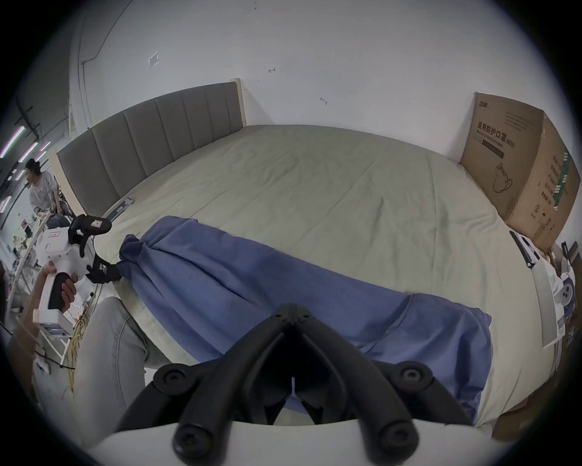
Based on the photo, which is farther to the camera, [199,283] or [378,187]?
[378,187]

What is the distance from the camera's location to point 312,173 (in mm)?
443

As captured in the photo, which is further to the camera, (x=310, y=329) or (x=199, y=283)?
(x=199, y=283)

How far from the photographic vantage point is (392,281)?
0.217 metres

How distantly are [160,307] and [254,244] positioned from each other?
0.178 m

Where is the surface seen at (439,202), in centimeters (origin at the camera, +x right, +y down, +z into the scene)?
(39.5, -8.2, 34.4)

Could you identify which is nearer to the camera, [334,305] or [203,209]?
[334,305]

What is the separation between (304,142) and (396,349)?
72.1 centimetres

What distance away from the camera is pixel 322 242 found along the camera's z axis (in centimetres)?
27.6

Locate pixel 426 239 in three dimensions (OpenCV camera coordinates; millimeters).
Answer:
(258, 12, 264)

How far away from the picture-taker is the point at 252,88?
895 millimetres

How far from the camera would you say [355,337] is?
0.525 ft

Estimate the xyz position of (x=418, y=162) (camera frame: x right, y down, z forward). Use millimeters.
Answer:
(525, -291, 542)

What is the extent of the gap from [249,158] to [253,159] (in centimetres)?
2.0

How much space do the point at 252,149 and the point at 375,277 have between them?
0.635m

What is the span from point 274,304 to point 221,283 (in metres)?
0.080

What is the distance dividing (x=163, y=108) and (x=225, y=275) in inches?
33.76

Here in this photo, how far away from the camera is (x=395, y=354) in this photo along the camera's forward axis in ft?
0.433

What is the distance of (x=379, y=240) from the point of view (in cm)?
27.1

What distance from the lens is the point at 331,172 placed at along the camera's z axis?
1.456 feet

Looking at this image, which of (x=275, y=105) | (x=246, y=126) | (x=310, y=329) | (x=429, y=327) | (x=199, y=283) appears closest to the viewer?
(x=310, y=329)

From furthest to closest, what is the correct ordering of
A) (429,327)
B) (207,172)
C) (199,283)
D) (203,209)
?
(207,172) > (203,209) > (199,283) > (429,327)

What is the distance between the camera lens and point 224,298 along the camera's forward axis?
198mm
